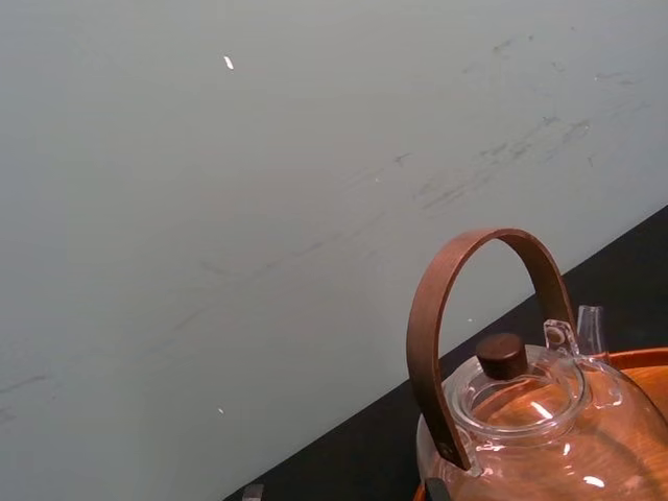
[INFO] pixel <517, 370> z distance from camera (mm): 206
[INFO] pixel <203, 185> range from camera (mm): 358
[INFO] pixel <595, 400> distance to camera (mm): 195
